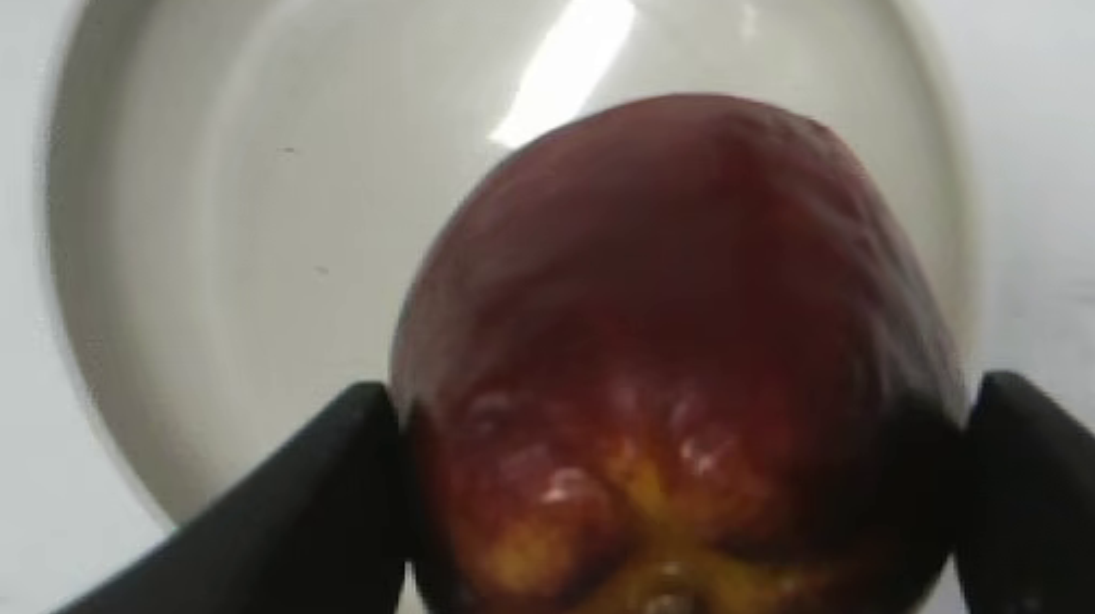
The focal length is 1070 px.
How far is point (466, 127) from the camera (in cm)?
22.7
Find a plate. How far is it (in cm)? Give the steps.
Pixel: (197, 131)
Edges: (46, 191), (902, 3)
Size in the image = sqrt((902 - 46)^2 + (191 - 3)^2) = 876 px
True size ≈ 19.3 cm
Distance from the camera = focal length * true size / size in the image = 1070 * 19.3 / 876 = 23.6 cm
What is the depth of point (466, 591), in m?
0.10
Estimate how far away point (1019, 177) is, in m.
0.23
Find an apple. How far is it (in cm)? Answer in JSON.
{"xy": [678, 416], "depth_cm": 9.2}
